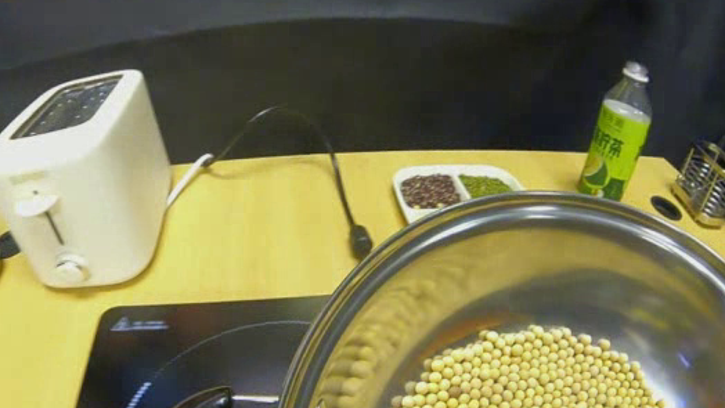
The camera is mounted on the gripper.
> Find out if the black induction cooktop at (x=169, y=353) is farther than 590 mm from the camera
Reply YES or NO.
NO
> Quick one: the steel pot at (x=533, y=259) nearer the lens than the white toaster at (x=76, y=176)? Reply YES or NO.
YES
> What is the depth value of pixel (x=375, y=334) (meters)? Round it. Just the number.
0.18
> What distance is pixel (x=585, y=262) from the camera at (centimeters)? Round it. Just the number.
22
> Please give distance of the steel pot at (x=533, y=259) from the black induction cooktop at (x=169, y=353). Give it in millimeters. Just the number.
232
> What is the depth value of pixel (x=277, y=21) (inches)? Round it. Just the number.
20
